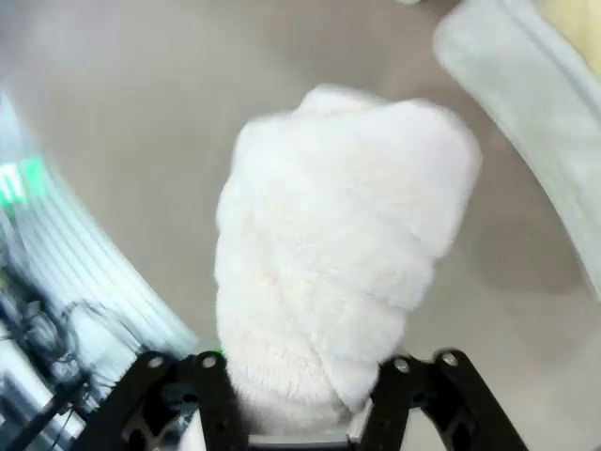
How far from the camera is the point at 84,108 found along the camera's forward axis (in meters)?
0.261

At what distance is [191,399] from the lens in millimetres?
100

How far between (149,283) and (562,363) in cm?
41.6

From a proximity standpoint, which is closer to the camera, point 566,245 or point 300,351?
point 300,351

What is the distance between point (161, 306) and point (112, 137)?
0.295 m

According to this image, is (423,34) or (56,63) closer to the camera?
(423,34)

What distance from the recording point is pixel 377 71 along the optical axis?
0.218m

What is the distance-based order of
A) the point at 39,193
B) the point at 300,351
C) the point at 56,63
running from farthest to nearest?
the point at 39,193, the point at 56,63, the point at 300,351

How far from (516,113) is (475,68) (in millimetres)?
44

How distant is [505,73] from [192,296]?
314 millimetres

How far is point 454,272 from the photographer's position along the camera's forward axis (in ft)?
0.815

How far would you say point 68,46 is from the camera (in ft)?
0.813

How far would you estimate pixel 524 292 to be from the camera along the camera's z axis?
0.796ft

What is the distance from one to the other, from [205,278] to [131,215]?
88 millimetres

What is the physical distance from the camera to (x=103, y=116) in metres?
0.260

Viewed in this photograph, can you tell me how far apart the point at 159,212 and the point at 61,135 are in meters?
0.143

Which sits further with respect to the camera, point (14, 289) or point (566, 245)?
point (14, 289)

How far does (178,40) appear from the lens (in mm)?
233

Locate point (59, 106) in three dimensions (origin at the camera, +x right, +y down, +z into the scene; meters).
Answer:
(-0.244, -0.126, 0.265)

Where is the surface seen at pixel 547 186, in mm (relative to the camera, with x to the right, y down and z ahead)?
(185, -35, 210)

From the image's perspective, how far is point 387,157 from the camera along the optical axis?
8.5 centimetres

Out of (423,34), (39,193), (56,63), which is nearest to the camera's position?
(423,34)

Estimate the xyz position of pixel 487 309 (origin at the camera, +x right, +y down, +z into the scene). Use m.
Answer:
(0.156, 0.065, 0.252)
